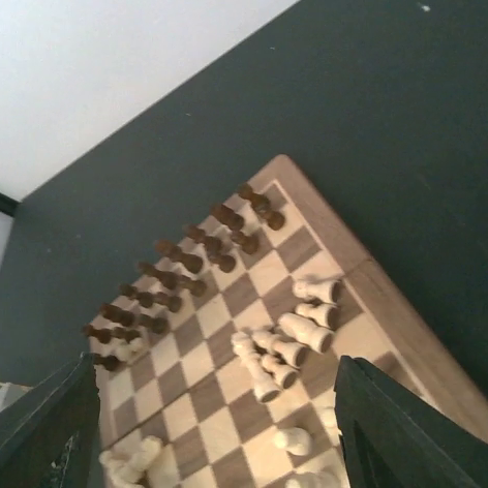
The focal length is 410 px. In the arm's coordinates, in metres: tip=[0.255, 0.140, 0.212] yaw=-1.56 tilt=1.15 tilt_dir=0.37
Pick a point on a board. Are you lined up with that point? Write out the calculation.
Board: pixel (219, 313)
Where the gripper would land if lowered straight down: (438, 448)
Offset right in the picture ≈ -0.136 m
Offset up in the picture ≈ 0.109 m
Picture right, in the arm's axes = (cos(yaw), sin(yaw)) = (cos(-1.56), sin(-1.56)) = (0.011, -1.000)
Picture up, in the arm's axes = (-sin(yaw), cos(yaw)) = (1.000, 0.011)
Move = offset right * picture right + offset up * picture up = -0.136 * (0.011, -1.000) + 0.109 * (1.000, 0.011) = (0.108, 0.137) m
Target = tip + move = (0.255, 0.140) + (0.108, 0.137) = (0.363, 0.277) m
Distance to move = sqrt(0.108^2 + 0.137^2) = 0.174 m
Lined up (within 0.02 m)? 0.174 >= 0.02, so no
